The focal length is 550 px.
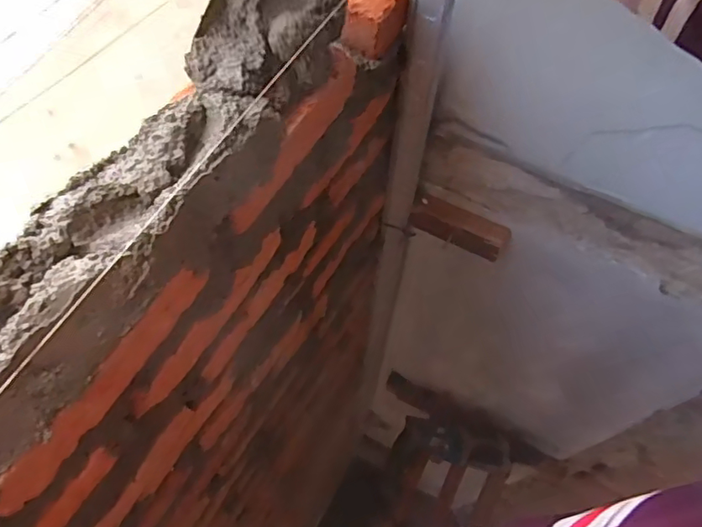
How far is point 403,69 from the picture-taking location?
1.887 feet

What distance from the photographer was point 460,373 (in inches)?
53.66

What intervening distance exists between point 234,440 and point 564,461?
1.062 metres

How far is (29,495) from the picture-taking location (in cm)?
33.1

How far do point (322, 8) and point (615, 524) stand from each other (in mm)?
388

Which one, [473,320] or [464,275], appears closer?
[464,275]

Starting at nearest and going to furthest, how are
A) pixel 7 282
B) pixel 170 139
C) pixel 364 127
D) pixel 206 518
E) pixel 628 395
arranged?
1. pixel 7 282
2. pixel 170 139
3. pixel 364 127
4. pixel 206 518
5. pixel 628 395

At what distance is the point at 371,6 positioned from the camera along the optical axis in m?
0.490

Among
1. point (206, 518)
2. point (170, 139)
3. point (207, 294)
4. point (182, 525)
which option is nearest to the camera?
point (170, 139)

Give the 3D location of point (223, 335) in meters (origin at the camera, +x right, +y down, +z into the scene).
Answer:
(-0.115, 0.065, 0.502)

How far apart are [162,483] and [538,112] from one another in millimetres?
572

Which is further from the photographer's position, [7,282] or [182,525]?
[182,525]

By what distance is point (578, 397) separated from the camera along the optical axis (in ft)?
3.871

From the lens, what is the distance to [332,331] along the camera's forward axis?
3.209ft

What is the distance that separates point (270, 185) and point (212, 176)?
0.068 metres

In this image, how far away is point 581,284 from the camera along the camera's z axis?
851 mm

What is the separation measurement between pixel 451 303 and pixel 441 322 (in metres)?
0.105

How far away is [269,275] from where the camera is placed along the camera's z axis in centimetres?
53.1

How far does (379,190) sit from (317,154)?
291 millimetres

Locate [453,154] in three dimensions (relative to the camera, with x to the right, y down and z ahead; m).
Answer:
(0.138, -0.146, 0.746)

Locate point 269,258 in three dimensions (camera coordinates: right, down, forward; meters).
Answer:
(-0.074, -0.005, 0.504)

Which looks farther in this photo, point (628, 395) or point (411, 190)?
point (628, 395)

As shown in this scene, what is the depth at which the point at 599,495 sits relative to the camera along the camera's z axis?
152.8cm
